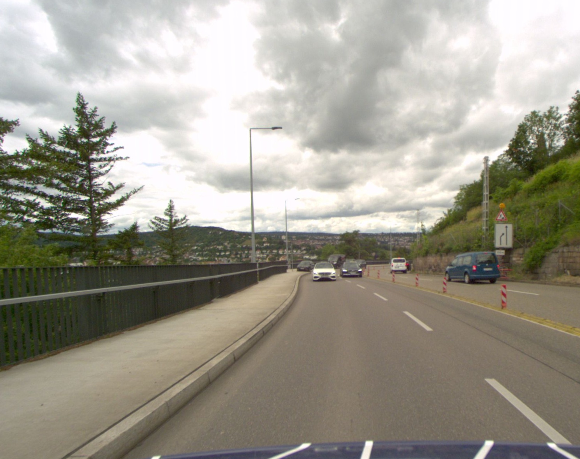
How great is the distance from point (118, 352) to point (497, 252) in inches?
838

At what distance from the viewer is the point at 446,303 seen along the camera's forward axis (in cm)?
1201

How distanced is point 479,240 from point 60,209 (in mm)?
26377

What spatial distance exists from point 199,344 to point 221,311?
14.2ft

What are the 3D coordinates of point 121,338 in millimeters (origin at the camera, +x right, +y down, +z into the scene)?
(-3152, 2168, 7706)

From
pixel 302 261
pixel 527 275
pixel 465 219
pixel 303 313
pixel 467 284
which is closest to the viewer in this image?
pixel 303 313

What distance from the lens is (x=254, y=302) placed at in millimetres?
13574

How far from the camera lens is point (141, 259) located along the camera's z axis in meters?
24.8

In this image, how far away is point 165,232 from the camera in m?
26.8

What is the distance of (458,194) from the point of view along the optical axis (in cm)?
4902

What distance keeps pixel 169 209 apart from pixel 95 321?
19.8 m

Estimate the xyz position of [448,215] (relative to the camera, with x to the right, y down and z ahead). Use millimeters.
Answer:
(24767, -2282, 51656)

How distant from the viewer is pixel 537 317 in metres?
8.26

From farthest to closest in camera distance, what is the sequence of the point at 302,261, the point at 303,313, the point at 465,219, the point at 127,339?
the point at 302,261 > the point at 465,219 > the point at 303,313 > the point at 127,339

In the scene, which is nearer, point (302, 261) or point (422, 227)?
point (422, 227)

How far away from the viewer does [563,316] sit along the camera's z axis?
801 centimetres

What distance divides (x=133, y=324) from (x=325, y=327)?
4192 mm

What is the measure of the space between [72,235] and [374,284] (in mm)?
16437

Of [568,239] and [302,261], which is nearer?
[568,239]

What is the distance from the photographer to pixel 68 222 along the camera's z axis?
66.6ft

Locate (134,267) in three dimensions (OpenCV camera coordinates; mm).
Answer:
(-8710, 2353, 23559)

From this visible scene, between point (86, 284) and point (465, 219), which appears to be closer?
point (86, 284)

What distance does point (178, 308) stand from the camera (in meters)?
10.5
